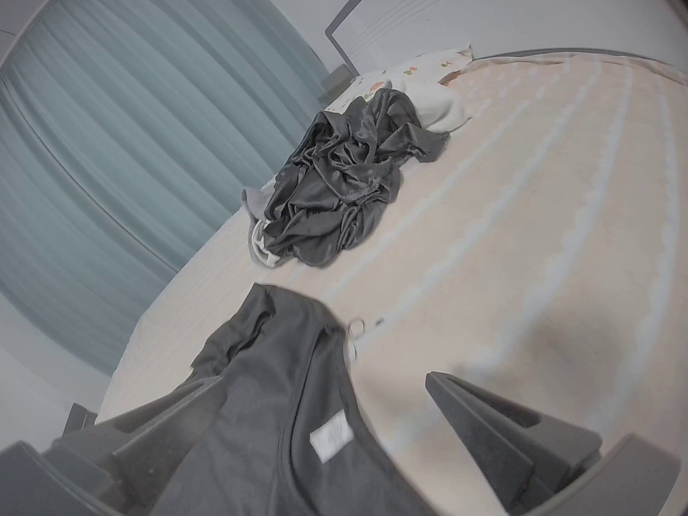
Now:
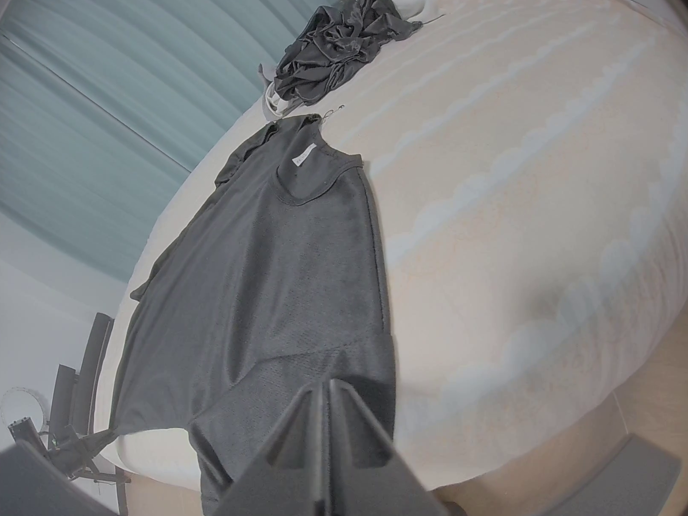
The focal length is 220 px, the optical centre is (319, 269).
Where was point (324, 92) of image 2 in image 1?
[335, 253]
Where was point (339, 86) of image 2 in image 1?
[358, 247]
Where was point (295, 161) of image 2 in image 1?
[316, 445]
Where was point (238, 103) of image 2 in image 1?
[226, 201]
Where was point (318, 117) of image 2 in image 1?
[340, 330]
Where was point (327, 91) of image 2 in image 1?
[339, 251]
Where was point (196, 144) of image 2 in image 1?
[182, 242]
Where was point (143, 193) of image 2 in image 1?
[126, 287]
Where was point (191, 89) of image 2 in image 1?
[178, 185]
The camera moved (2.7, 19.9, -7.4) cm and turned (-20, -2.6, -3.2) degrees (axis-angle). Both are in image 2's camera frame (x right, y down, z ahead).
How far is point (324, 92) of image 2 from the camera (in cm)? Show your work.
In image 1: (335, 253)
Lens distortion: too large to triangulate
Depth ≈ 32.0 cm
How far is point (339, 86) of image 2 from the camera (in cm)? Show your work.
In image 1: (358, 247)
Lens distortion: too large to triangulate
Depth ≈ 30.9 cm
